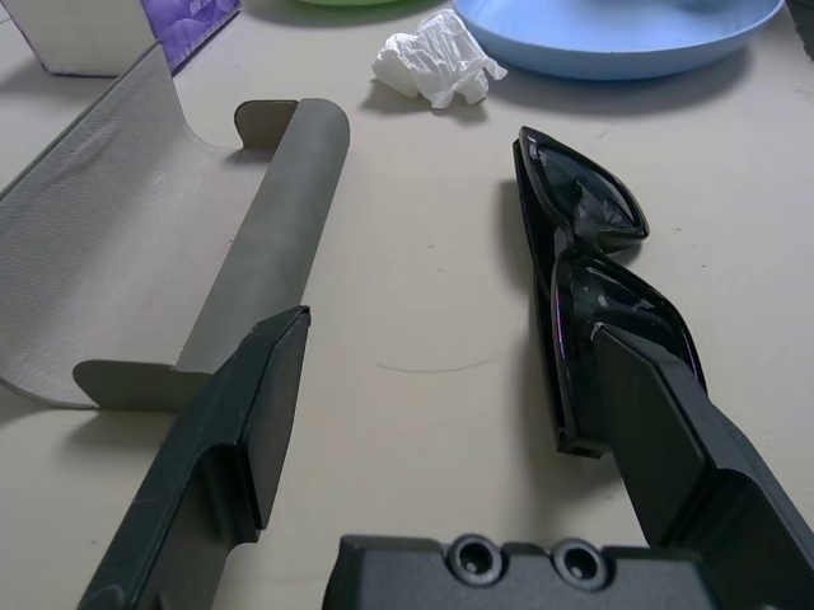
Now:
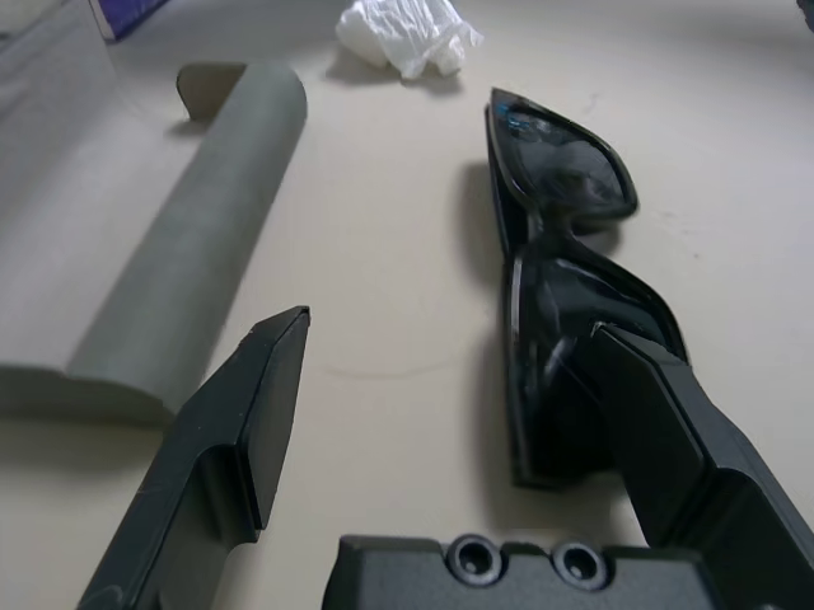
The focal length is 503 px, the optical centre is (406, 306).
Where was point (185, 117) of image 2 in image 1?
[240, 146]
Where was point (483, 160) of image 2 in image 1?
[513, 181]
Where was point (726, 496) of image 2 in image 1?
on the gripper
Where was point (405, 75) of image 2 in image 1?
[435, 105]
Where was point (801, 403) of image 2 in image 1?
[799, 393]
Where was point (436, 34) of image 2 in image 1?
[464, 69]
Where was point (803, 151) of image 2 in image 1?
[801, 170]
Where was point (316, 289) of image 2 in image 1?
[371, 296]
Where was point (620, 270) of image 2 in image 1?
[636, 278]
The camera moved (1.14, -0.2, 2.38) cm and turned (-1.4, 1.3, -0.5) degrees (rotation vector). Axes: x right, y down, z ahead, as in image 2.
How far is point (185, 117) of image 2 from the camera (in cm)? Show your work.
In image 1: (240, 146)
Lens distortion: small
Corrected for the turn = (240, 146) rotated by (1.4, -1.3, 0.5) degrees = (227, 130)
Shift in x = 227 − 185 = 42 px
Pixels from centre = 227 − 406 = -179 px
Depth = (focal length × move right − pixels from centre × move ahead) / shift = (503 × 1.14 − (-179) × 2.38) / 42 = (573.42 − (-426.02)) / 42 = 999.44 / 42 = 23.8 cm
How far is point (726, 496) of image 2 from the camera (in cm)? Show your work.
In image 1: it moves with the camera, so can't triangulate
Estimated depth ≈ 7.7 cm
